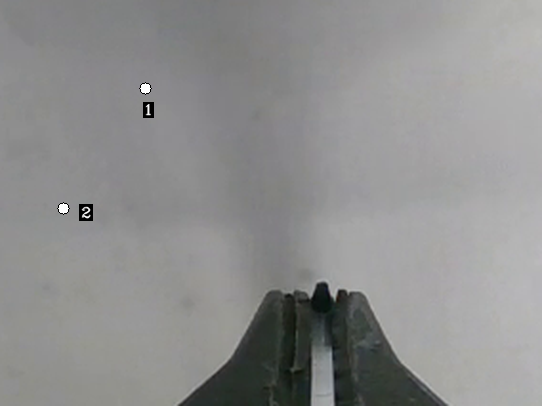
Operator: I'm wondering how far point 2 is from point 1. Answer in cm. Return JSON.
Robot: {"result_cm": 4.5}
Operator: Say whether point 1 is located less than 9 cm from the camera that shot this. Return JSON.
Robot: {"result": false}
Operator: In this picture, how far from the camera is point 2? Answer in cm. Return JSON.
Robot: {"result_cm": 21.1}
